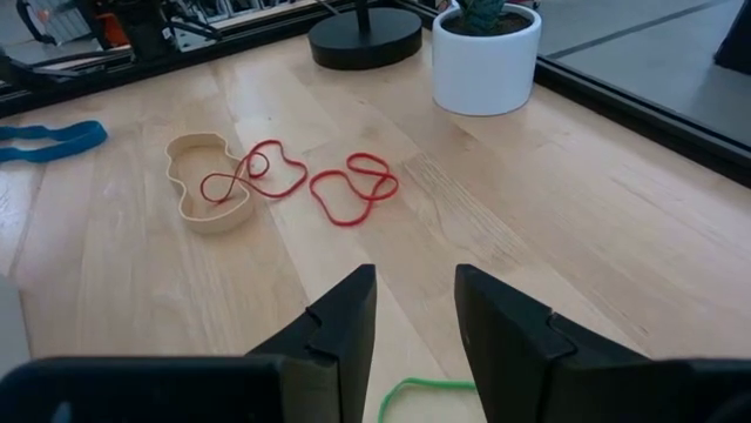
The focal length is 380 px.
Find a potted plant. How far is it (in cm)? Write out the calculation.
Location: (486, 29)
Opposite edges: (433, 57), (535, 57)
Span in pixels = 535 − 433 = 102 px
Real span ≈ 9.1 cm
Distance from the camera = focal length × real span ÷ span in pixels = 380 × 9.1 ÷ 102 = 33.9 cm
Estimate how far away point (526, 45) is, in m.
0.33
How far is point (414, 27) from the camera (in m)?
0.48
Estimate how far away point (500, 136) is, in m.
0.34
